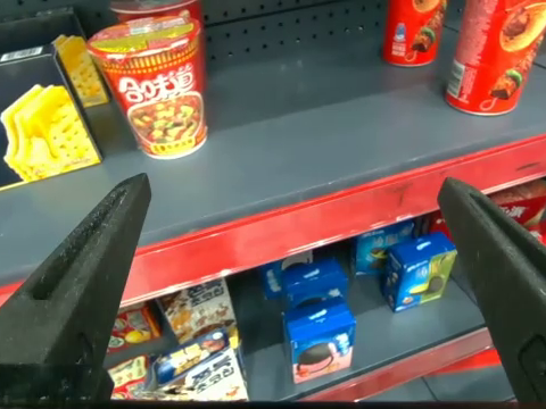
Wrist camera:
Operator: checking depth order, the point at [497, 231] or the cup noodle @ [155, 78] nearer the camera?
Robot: the point at [497, 231]
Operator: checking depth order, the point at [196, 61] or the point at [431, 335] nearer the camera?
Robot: the point at [196, 61]
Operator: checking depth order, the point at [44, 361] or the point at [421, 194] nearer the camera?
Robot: the point at [44, 361]
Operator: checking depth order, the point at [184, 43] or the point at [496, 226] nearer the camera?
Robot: the point at [496, 226]
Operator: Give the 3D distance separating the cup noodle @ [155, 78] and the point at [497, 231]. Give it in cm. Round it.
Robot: 27 centimetres
